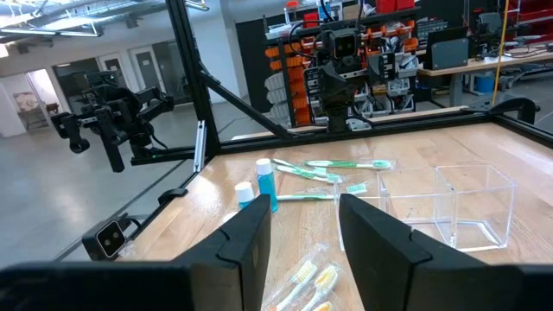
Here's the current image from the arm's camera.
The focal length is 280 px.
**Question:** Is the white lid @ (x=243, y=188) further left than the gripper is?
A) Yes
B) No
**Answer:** A)

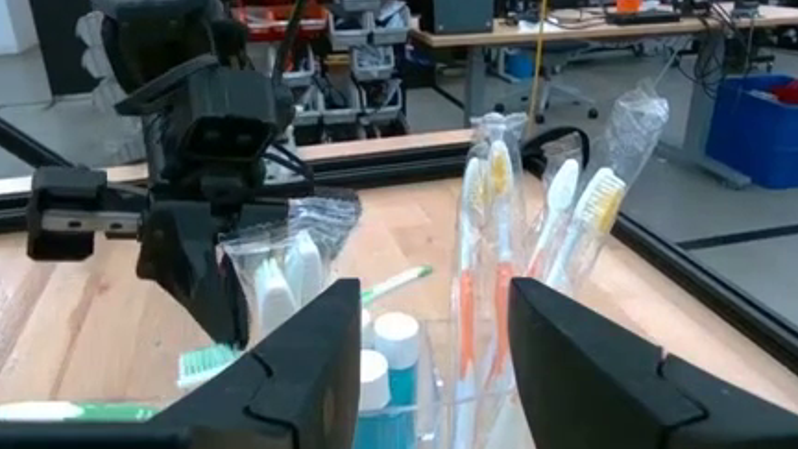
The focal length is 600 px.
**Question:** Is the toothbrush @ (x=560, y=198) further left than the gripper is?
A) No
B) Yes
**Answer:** A)

